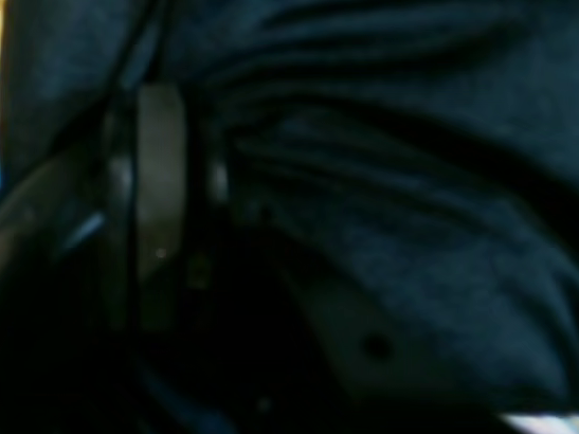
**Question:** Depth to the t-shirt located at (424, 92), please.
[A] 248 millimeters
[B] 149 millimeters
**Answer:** [B] 149 millimeters

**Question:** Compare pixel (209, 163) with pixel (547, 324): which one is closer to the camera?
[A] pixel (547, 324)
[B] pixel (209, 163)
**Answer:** [B] pixel (209, 163)

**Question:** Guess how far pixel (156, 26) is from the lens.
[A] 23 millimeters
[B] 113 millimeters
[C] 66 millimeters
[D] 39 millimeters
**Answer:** [B] 113 millimeters

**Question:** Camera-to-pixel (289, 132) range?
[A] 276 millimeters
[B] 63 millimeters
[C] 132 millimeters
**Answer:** [C] 132 millimeters

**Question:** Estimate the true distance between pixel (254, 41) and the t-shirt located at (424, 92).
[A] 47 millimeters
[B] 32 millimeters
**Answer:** [A] 47 millimeters

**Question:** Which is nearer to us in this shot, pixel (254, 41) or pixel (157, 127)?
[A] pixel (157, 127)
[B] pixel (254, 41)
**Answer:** [A] pixel (157, 127)

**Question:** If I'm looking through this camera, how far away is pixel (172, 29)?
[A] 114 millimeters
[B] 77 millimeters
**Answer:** [A] 114 millimeters

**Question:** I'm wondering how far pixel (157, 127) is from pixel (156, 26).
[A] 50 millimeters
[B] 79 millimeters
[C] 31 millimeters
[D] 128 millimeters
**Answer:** [C] 31 millimeters

